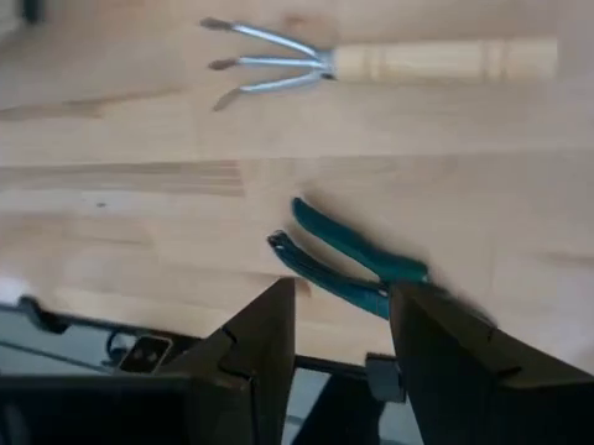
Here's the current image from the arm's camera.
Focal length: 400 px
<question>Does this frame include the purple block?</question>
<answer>no</answer>
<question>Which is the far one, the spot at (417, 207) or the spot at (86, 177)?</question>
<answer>the spot at (86, 177)</answer>
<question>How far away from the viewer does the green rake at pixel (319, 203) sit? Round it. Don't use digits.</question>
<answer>not found</answer>
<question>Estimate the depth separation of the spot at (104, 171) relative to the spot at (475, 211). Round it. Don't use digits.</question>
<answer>three inches</answer>
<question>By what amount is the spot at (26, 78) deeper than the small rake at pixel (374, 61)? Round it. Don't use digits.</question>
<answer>four inches</answer>
